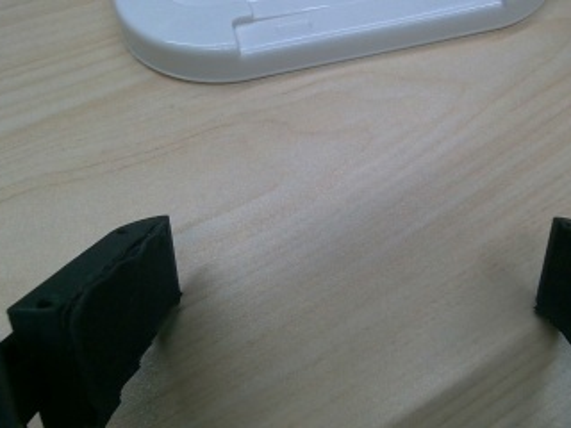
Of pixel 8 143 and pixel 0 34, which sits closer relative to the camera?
pixel 8 143

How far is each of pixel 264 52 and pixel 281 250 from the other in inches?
2.60

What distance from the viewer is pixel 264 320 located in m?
0.098

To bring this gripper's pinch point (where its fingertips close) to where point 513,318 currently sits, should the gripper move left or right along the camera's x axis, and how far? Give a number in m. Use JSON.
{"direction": "right", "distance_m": 0.036}

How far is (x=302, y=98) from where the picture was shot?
5.06 inches

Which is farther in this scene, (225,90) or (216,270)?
(225,90)

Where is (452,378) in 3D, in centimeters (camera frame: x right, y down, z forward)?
(3.9, 3.9, 8.7)

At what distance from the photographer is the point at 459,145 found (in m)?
0.115

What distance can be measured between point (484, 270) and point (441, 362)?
1.07 inches

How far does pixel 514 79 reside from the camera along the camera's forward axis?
125 mm

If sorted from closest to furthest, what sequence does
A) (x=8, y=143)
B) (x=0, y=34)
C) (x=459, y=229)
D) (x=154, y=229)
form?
(x=154, y=229) → (x=459, y=229) → (x=8, y=143) → (x=0, y=34)

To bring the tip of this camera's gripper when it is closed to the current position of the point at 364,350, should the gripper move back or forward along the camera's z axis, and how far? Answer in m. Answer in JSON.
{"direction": "back", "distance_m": 0.020}

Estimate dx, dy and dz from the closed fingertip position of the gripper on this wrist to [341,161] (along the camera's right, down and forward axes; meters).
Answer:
(-0.004, -0.023, 0.004)

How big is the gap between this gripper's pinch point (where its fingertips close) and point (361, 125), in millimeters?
37

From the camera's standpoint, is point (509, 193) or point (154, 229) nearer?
point (154, 229)

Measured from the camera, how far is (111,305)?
69 millimetres

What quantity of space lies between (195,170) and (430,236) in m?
0.071

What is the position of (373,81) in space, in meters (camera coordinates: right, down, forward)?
(0.030, -0.045, 0.130)

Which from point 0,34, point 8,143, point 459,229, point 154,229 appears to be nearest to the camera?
point 154,229

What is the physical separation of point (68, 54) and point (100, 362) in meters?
0.125

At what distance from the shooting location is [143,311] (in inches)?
3.06

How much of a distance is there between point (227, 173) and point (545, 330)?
0.312 feet

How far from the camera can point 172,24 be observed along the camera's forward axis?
13.1cm

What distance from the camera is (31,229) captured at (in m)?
0.116

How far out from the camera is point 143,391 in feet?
0.305

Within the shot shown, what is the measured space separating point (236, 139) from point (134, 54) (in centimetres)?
5.2

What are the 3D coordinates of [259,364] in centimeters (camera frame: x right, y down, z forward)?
(-0.6, 3.6, 9.3)
